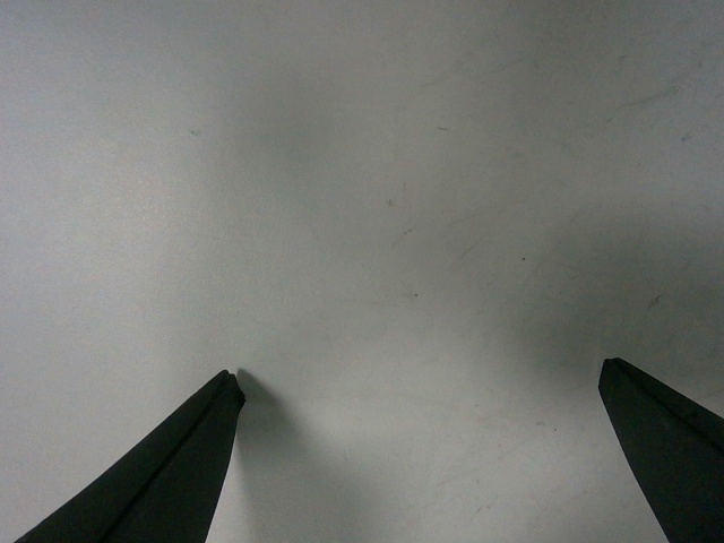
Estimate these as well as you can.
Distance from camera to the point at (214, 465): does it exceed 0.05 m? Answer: Yes.
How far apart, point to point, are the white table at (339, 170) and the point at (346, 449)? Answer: Roughly 0.062 m.
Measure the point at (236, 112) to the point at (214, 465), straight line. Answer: Roughly 0.070 m.
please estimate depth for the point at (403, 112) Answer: Roughly 0.092 m.
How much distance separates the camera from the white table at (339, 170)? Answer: Roughly 0.093 m.
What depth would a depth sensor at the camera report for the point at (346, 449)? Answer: Roughly 0.103 m.
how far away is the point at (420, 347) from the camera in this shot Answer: Roughly 0.101 m.
